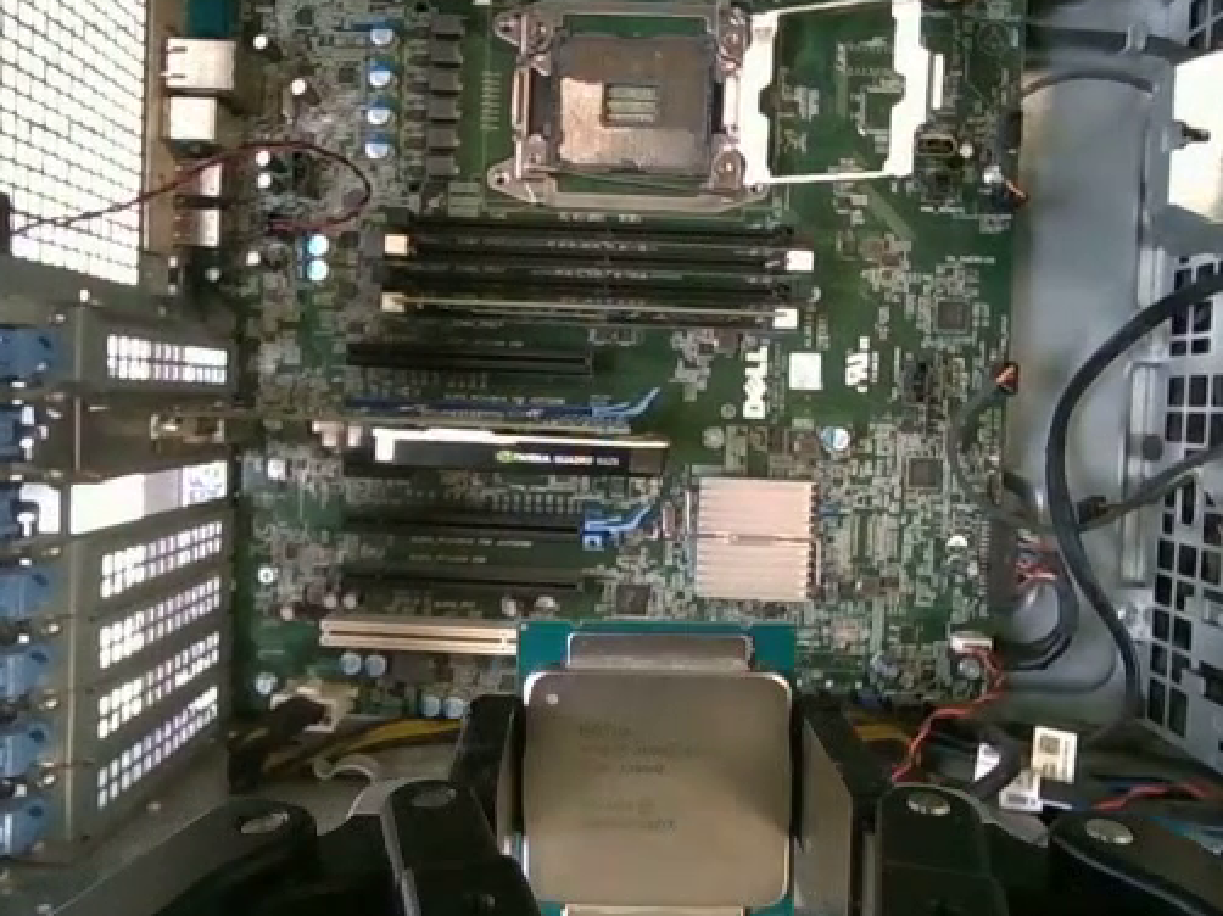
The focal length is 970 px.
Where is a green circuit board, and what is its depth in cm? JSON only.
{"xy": [641, 347], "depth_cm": 35.8}
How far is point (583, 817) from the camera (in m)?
0.155
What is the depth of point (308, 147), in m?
0.352
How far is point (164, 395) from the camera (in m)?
0.302
